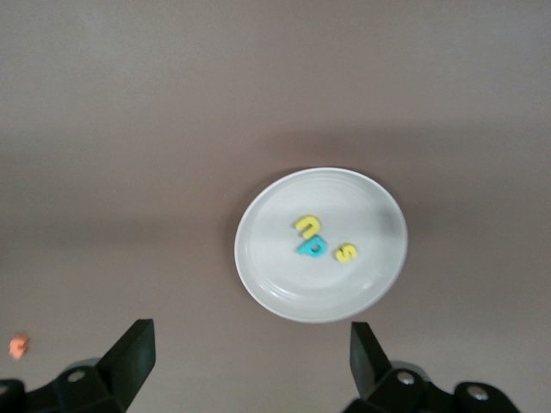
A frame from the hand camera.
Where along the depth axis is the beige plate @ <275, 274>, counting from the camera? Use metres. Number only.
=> 0.412
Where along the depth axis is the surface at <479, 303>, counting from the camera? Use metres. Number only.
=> 0.441
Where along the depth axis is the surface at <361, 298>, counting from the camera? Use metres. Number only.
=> 0.416
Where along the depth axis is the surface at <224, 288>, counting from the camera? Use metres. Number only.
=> 0.424
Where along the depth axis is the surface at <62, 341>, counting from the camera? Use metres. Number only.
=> 0.445
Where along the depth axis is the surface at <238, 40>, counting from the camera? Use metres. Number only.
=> 0.327
